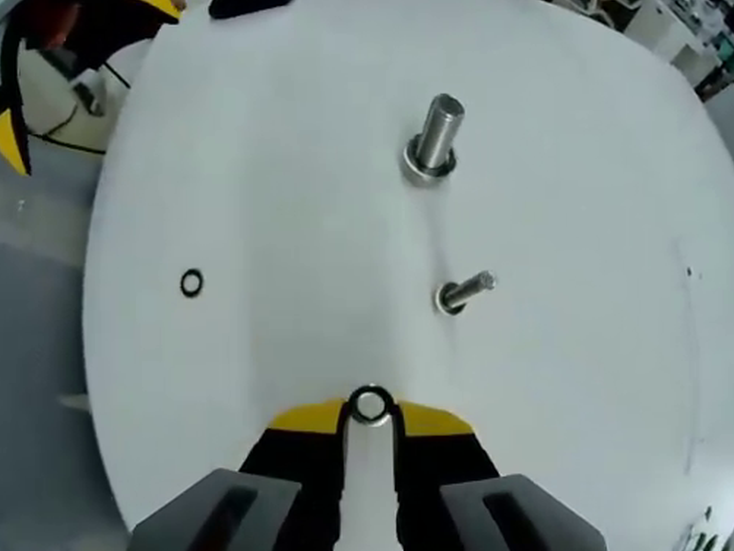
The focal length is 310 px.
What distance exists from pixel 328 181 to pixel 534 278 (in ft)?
0.50

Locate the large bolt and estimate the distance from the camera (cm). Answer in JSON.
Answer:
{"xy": [432, 138], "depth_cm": 15.8}

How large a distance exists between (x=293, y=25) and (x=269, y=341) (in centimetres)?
31.1

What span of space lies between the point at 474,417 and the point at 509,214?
0.14m

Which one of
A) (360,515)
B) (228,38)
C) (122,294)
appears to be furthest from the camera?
(228,38)

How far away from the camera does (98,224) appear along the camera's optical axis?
7.28 inches

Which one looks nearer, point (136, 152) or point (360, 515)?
point (360, 515)

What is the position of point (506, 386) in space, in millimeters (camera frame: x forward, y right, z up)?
(172, 87, -69)

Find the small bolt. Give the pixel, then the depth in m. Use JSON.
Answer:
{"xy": [462, 291], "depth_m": 0.153}

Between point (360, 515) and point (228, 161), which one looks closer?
point (360, 515)

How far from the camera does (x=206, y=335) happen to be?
0.17 m

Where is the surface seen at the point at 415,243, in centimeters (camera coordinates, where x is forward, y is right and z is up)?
(19.0, 3.0, 2.0)

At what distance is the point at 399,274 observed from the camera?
0.608 feet

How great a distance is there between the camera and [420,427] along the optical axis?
0.09 meters

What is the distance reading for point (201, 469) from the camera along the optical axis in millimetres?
150

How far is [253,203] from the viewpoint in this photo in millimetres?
192

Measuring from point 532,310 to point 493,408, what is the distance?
0.223 ft

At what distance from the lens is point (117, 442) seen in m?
0.15

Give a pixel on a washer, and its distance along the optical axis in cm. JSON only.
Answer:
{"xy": [373, 405], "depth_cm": 12.8}

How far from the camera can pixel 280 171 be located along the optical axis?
7.81 inches
